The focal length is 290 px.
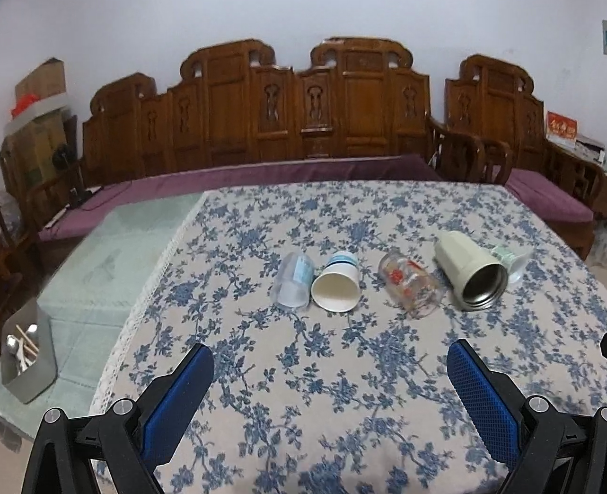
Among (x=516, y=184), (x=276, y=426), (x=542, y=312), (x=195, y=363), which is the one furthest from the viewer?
(x=516, y=184)

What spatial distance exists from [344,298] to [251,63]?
139.9 centimetres

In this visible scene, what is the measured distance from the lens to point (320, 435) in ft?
0.896

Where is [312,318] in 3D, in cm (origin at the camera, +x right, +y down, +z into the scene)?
(1.2, 10.5, 42.4)

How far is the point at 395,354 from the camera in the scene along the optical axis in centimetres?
35.6

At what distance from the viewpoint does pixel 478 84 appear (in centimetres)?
121.2

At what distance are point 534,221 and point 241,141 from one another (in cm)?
134.4

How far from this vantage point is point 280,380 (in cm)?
33.8

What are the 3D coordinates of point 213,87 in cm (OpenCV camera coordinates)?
(-49.2, -84.3, 133.1)

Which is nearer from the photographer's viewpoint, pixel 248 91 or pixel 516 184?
pixel 516 184

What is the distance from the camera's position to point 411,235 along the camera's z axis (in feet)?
1.946

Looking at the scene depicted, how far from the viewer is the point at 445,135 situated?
3.669 feet

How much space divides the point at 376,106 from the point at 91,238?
1369 mm

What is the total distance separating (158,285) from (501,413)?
1.841 feet

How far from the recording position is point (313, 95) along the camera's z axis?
1.333 meters

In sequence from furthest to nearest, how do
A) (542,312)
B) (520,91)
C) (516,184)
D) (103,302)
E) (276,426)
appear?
(520,91), (516,184), (103,302), (542,312), (276,426)

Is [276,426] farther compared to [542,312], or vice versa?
[542,312]

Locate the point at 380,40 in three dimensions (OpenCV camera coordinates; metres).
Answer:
(0.360, -1.064, 1.181)

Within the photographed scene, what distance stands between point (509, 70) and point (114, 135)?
2.369 metres

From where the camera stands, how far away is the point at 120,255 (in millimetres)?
621

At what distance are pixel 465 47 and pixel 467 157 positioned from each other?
83.9 centimetres

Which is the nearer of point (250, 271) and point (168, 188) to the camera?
point (250, 271)

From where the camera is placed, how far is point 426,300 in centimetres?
42.9
